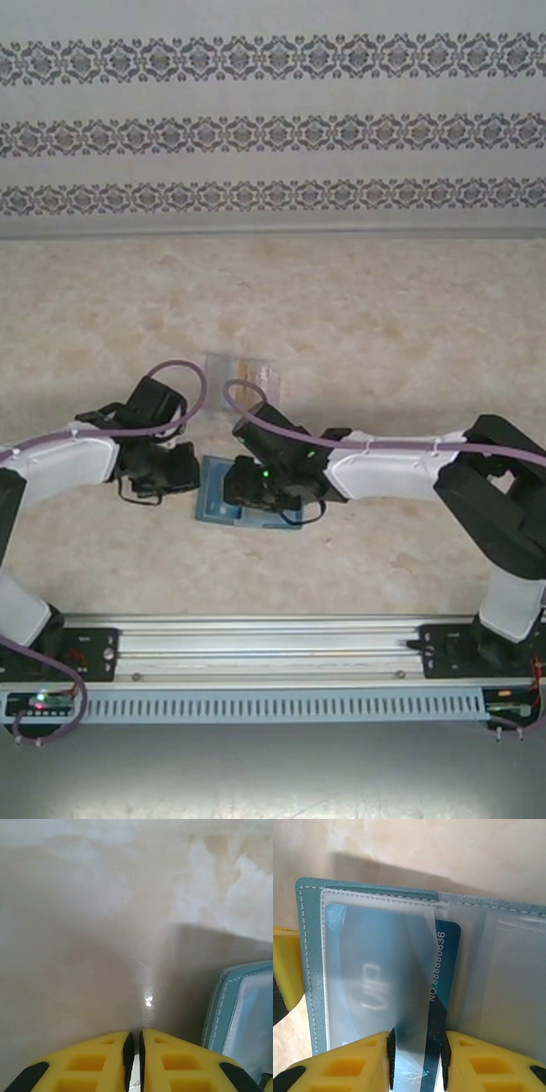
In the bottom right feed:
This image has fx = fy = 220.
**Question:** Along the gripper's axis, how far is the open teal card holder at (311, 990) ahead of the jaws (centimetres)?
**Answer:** 1.9 centimetres

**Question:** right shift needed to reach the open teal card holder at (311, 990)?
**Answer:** No

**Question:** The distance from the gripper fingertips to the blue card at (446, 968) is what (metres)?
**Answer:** 0.036 metres

